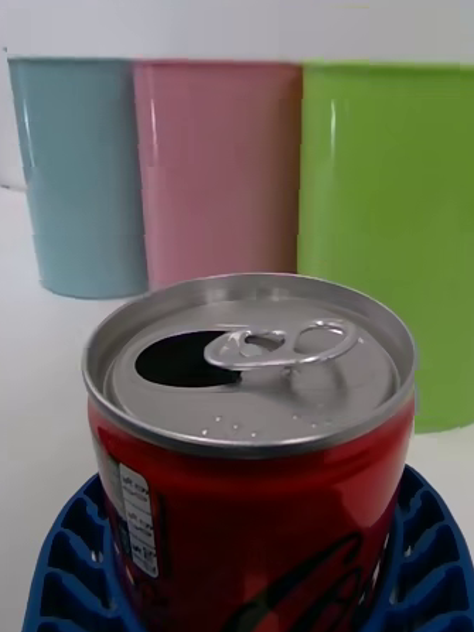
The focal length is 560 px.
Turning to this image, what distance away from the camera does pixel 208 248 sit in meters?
0.426

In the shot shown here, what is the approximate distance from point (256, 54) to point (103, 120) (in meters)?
0.209

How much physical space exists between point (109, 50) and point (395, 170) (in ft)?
1.843

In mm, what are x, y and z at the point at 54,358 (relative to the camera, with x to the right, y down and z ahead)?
(-143, 33, 443)

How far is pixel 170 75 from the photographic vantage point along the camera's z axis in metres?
0.378

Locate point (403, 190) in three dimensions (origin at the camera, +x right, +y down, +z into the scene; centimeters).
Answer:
(9.2, -6.9, 30.0)

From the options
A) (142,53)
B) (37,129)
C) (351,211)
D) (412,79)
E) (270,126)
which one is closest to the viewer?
(412,79)

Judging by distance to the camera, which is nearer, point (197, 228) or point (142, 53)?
point (197, 228)

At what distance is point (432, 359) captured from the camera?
0.342 metres

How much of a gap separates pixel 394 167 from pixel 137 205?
28.2cm

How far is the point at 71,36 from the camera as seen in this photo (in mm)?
752

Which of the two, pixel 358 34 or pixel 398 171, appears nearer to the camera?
pixel 398 171

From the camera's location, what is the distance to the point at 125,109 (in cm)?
47.4

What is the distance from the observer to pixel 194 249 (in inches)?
16.94

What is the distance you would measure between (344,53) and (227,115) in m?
0.213

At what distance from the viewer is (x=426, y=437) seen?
1.159ft

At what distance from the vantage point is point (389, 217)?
310 millimetres

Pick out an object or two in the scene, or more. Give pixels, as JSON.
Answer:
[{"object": "can", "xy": [249, 450]}]
